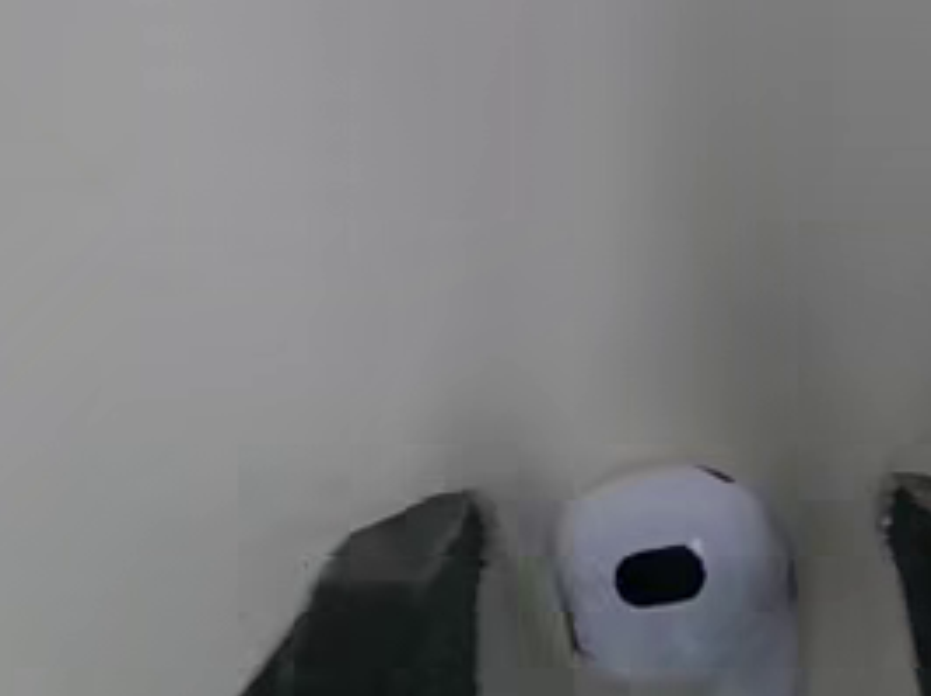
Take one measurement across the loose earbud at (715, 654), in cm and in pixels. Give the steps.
Actual size ≈ 1.5 cm
Endpoints: (595, 668), (797, 645)
Size in the image = sqrt((797 - 595)^2 + (668 - 645)^2) = 203 px
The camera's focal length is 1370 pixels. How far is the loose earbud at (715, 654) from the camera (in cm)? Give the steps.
Depth = focal length * actual size / size in the image = 1370 * 1.5 / 203 = 10.1 cm
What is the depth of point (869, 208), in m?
0.096
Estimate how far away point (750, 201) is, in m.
0.097
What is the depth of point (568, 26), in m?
0.094
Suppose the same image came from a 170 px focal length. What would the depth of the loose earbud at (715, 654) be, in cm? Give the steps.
Depth = focal length * actual size / size in the image = 170 * 1.5 / 203 = 1.3 cm
